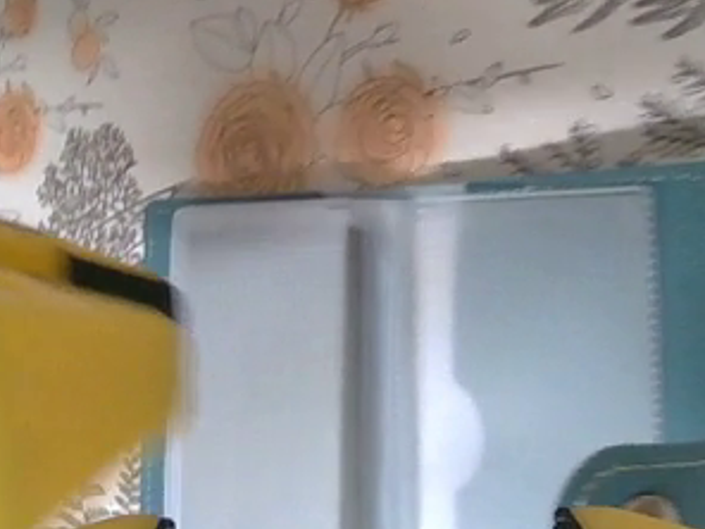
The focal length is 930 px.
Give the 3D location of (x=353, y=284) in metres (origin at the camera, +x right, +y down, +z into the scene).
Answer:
(0.000, 0.004, 0.211)

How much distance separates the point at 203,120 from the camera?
0.825 ft

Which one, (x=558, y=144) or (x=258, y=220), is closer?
(x=558, y=144)

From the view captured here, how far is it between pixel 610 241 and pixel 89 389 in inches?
4.04

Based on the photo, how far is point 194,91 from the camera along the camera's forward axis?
0.832ft

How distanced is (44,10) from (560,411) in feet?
0.69

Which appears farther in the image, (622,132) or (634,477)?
(622,132)

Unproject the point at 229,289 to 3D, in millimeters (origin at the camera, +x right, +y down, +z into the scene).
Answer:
(-31, 6, 234)

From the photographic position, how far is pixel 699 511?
135 millimetres

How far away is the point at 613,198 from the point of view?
176mm

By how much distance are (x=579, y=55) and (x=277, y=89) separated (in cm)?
8.1

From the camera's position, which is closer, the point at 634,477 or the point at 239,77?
the point at 634,477

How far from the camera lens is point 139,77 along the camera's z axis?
0.27 m

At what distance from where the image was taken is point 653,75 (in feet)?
0.59

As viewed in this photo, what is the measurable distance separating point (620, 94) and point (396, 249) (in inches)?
2.28

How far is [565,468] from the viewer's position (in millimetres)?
184

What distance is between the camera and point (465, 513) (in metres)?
0.20

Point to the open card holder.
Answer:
(444, 391)
